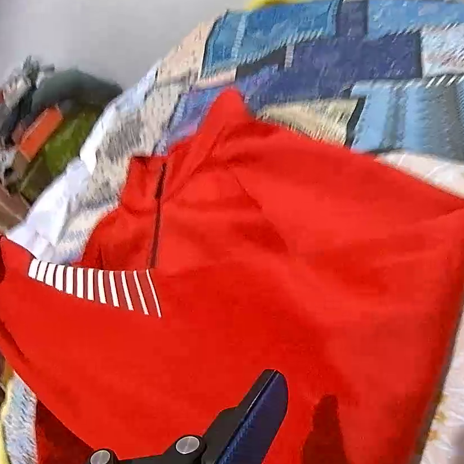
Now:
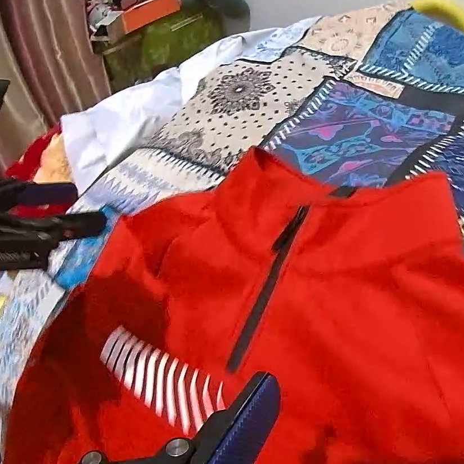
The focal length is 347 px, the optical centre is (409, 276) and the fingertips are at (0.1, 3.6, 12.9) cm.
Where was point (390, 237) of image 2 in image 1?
[207, 140]
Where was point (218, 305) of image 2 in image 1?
[138, 256]
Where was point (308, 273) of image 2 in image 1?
[172, 194]
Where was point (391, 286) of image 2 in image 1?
[214, 164]
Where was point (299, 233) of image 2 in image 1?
[165, 179]
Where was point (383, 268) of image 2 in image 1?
[207, 158]
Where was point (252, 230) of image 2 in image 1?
[143, 199]
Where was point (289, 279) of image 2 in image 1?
[165, 206]
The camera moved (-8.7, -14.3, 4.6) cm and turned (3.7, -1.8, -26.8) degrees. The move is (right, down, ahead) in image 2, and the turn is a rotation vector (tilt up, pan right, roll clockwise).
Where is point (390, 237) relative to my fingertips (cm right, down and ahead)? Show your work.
Match in image 1: (207, 140)
Lens distortion: too large to triangulate
Depth by eye ~ 21.5 cm
Right of the camera = (x - centre x) * depth / focal length = (390 - 409) * 21.5 / 347 = -1.2 cm
Down from the camera = (y - centre y) * depth / focal length = (237 - 276) * 21.5 / 347 = -2.4 cm
From the fingertips = (right, down, depth) - fingertips = (-1.2, -2.4, 21.5) - (0.1, 3.6, 12.9) = (-1.3, -6.0, 8.6) cm
Would the fingertips close on that exact spot? no
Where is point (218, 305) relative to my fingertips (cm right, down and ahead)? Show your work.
Match in image 1: (138, 256)
Lens distortion: too large to triangulate
Depth by eye ~ 23.9 cm
Right of the camera ~ -14.8 cm
Down from the camera ~ 2.3 cm
From the fingertips = (right, down, depth) - fingertips = (-14.8, 2.3, 23.9) - (0.1, 3.6, 12.9) = (-14.9, -1.3, 11.0) cm
Would the fingertips close on that exact spot? no
